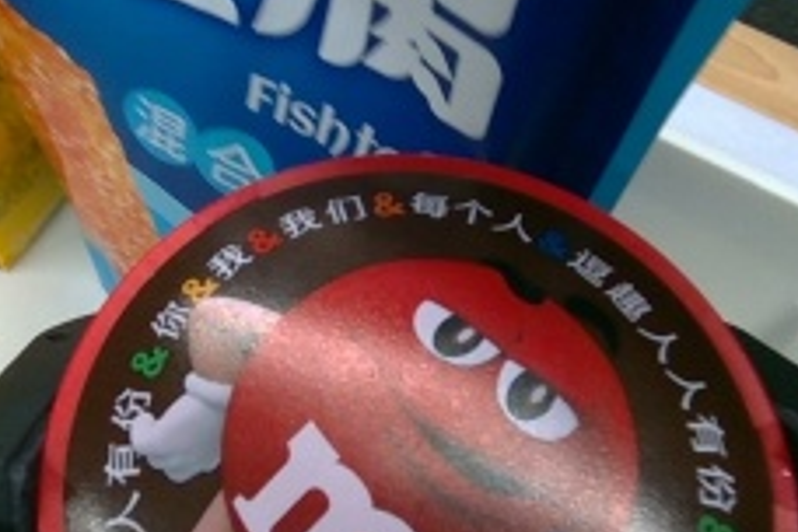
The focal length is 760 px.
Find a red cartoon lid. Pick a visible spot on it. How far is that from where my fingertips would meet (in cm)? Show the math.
Where the fingertips would meet: at (377, 349), depth: about 11.2 cm
Red cartoon lid: at (418, 491), depth: about 6.9 cm
Forward = object depth - fingertip depth = 6.9 - 11.2 = -4.3 cm
Right of the fingertips: about 0.0 cm
Down from the fingertips: about 1.0 cm
Distance = sqrt(forward^2 + right^2 + down^2) = sqrt((-4.3)^2 + 0.0^2 + 1.0^2) = 4.4 cm
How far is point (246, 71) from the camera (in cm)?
11.5
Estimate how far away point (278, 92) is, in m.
0.12
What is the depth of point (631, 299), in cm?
7.5
